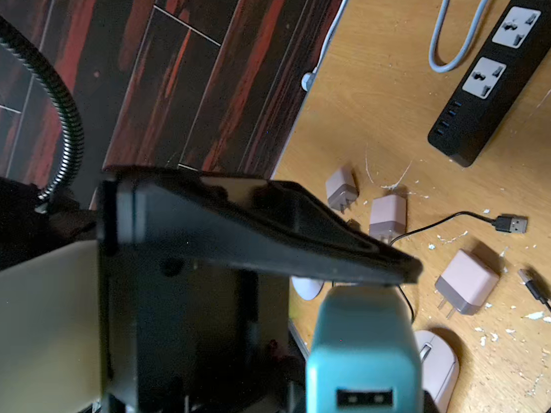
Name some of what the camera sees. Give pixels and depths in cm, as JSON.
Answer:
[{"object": "teal USB charger", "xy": [360, 338], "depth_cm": 7.5}, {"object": "black power strip", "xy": [496, 78], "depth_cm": 28.8}]

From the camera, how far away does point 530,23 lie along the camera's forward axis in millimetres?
270

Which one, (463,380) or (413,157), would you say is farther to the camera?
(413,157)

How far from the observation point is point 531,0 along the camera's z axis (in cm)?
27.6

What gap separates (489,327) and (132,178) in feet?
0.985

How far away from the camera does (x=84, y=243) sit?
0.131 metres

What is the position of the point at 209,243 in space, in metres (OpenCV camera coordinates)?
(-0.018, 0.011, 0.108)

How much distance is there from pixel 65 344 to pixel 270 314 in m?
0.066

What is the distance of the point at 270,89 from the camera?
0.728 m

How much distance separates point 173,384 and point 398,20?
1.729ft

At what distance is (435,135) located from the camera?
0.337 metres

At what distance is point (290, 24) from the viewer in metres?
0.689

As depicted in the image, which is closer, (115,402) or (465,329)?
(115,402)

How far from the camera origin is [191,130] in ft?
2.348

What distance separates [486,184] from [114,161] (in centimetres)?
63.1

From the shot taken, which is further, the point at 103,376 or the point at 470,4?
the point at 470,4

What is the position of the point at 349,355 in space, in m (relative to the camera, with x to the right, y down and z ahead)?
(0.017, 0.031, 0.072)

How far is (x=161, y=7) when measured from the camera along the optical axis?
0.621m
